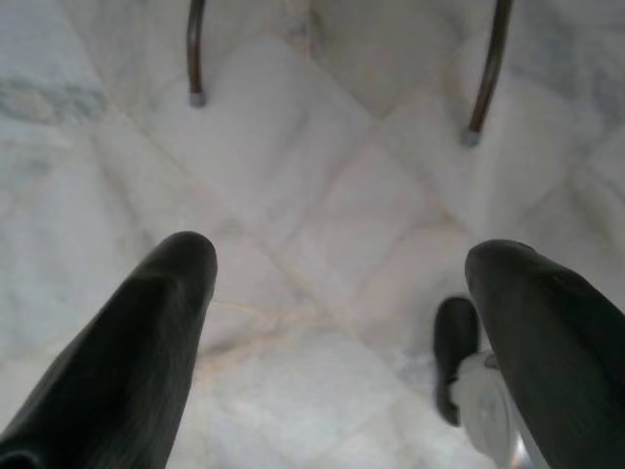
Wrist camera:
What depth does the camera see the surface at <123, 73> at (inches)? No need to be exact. Estimated at 28 in.
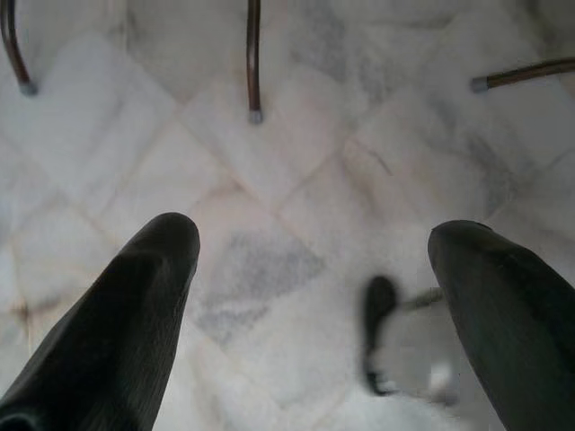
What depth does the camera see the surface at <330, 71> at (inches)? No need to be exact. Estimated at 27 in.
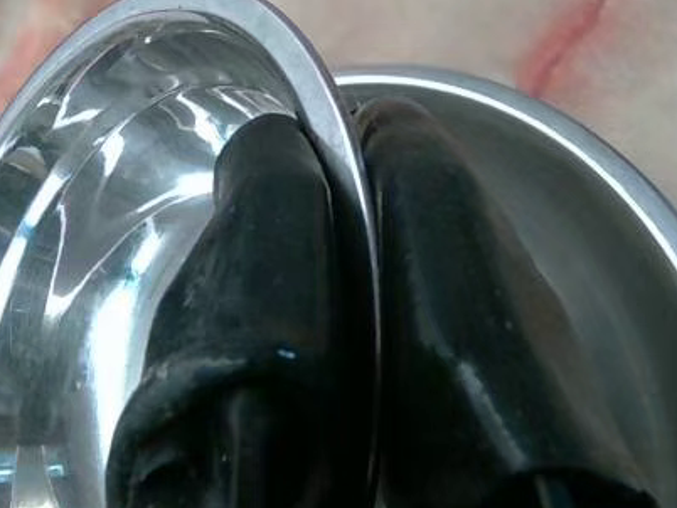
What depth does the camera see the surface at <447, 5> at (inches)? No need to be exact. Estimated at 8 in.
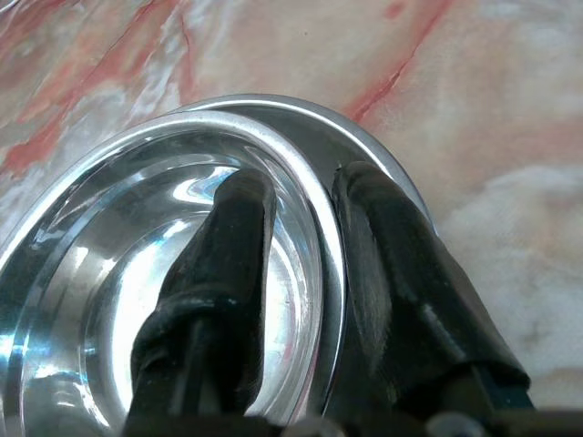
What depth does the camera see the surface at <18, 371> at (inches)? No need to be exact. Estimated at 5 in.
